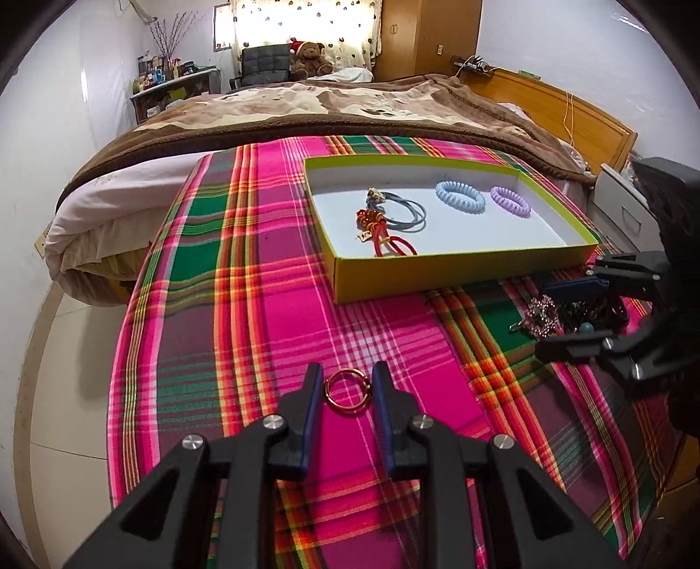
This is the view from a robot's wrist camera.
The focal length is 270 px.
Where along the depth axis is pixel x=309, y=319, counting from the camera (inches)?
5.9 inches
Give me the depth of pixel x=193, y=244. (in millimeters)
185 millimeters
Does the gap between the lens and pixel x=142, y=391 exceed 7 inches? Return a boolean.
false
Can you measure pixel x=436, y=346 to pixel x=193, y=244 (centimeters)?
19.0 centimeters
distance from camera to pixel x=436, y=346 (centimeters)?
14.3 centimeters
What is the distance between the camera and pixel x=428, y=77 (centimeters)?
134.6 centimeters
